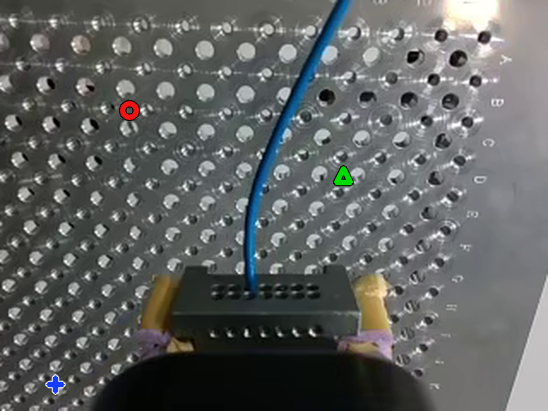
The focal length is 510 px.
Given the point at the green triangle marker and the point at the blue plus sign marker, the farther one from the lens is the point at the blue plus sign marker.
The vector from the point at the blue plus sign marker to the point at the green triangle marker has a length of 9 inches.
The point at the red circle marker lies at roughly 10 inches from the camera.
